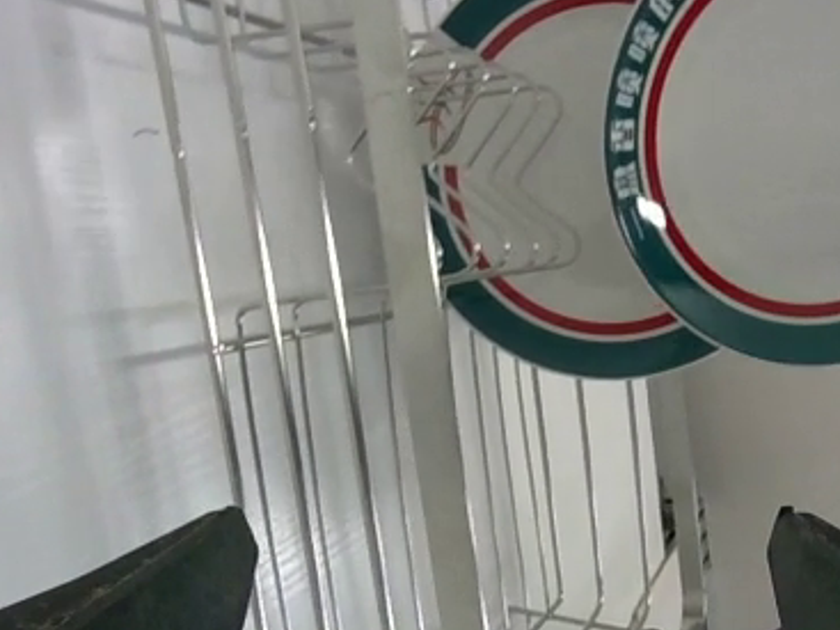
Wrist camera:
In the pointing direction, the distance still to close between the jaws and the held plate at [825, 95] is 26.5 cm.
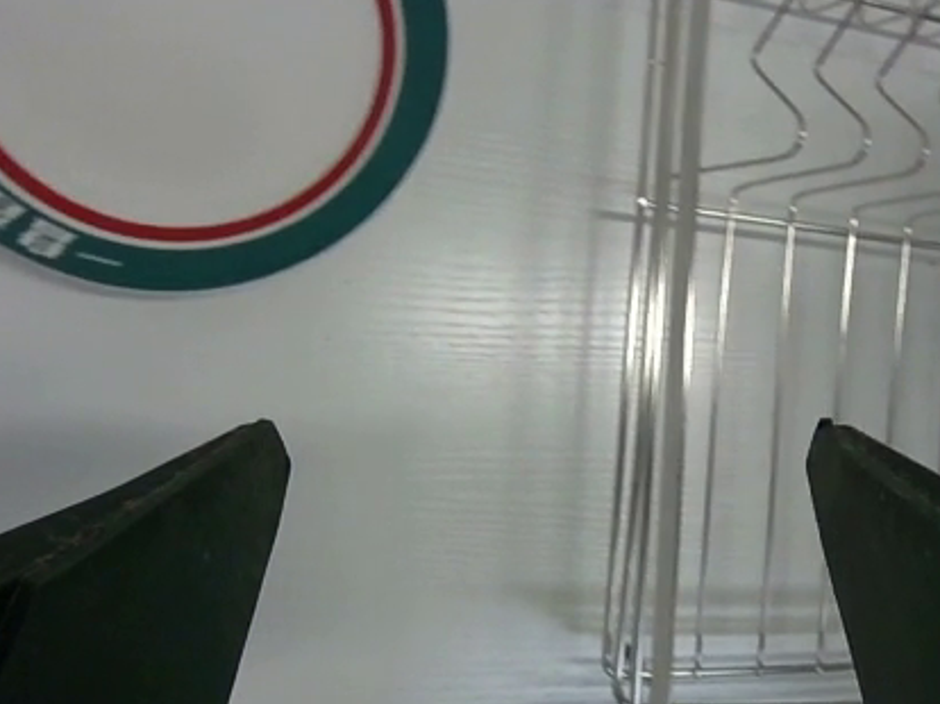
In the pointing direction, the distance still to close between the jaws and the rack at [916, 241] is 22.9 cm.
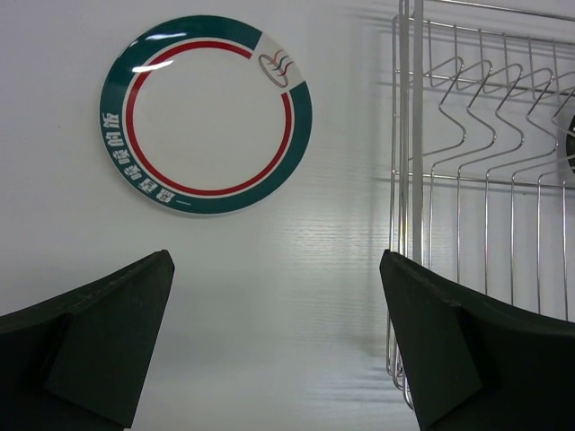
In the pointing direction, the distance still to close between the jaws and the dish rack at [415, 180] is 18.6 cm.
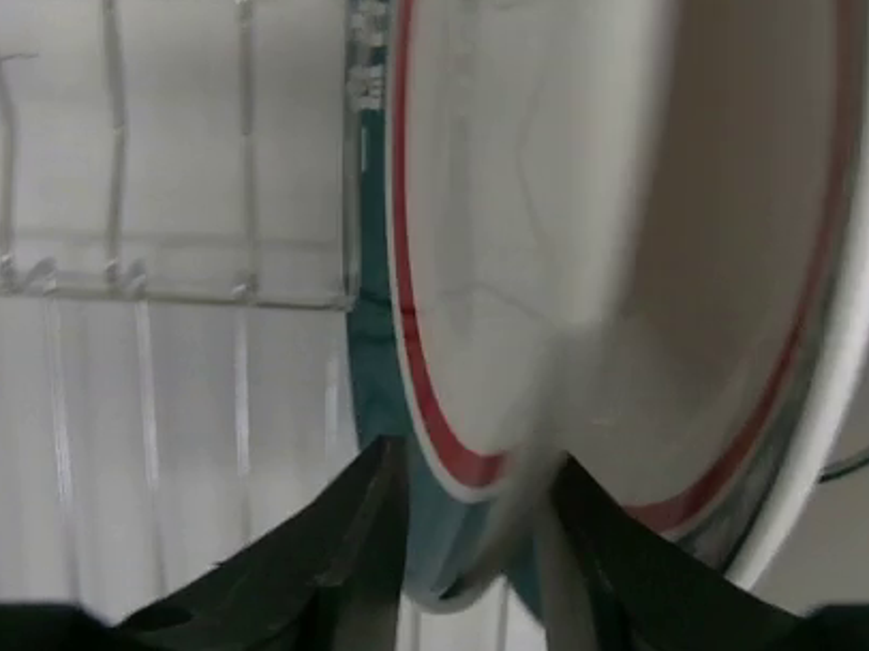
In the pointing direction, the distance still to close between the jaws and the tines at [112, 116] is 15.7 cm.
